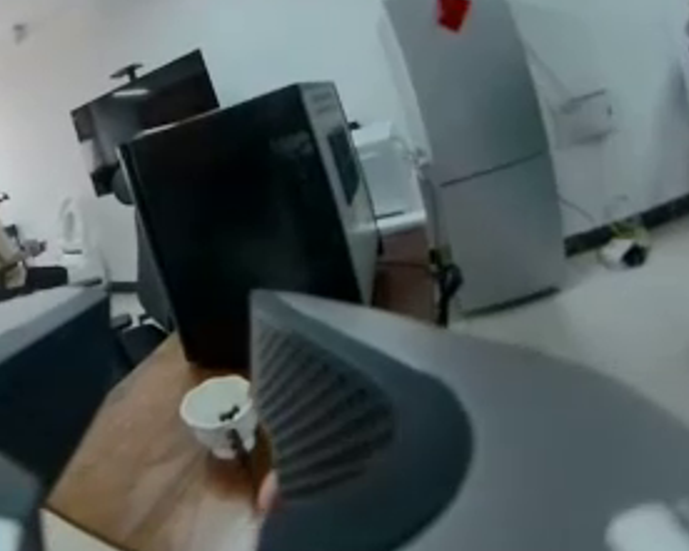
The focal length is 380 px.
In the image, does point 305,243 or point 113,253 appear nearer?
point 305,243

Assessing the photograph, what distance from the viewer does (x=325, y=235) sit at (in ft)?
1.96

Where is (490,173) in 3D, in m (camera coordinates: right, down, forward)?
(0.643, -0.393, 1.689)

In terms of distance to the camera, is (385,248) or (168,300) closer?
(168,300)

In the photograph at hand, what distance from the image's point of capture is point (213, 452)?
0.57 m

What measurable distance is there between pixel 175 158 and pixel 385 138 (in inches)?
30.98

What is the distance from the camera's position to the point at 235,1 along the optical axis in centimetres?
184.9

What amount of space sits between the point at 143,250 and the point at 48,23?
8.865 ft

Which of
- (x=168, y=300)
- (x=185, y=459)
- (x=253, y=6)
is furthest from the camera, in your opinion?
(x=253, y=6)

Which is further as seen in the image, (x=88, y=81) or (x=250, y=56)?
(x=88, y=81)

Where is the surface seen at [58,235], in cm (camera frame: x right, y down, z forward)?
(-261.5, -18.1, 291.6)

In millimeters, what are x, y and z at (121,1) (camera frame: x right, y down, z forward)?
(-1528, -1961, 1891)

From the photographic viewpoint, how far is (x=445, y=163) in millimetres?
1662

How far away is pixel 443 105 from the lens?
5.072 ft

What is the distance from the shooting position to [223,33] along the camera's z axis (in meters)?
1.96

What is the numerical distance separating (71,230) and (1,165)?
4.484 ft

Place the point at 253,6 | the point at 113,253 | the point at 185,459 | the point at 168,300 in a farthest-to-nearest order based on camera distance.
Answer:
the point at 113,253
the point at 253,6
the point at 168,300
the point at 185,459

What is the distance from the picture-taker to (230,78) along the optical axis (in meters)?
2.09

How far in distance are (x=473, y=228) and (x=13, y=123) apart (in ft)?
13.07

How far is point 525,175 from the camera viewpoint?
1.70 m

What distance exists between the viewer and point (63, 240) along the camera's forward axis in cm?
280.3

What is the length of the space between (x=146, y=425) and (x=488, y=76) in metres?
1.65

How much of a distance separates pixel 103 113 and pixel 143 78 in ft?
1.41
